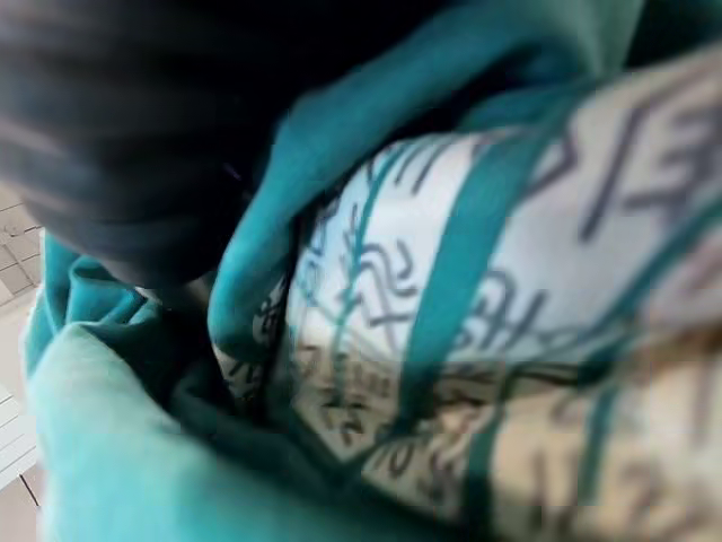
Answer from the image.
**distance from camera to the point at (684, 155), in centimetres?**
Approximately 3.4 centimetres.

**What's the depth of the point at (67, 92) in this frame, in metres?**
The point at (67, 92) sits about 0.046 metres away.

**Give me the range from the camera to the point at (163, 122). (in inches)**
I'd say 2.0 inches.

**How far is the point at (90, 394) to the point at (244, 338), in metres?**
Just about 0.029 metres.

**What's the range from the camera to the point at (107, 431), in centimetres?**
Maybe 6.0 centimetres.

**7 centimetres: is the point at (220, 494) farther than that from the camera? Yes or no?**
No.

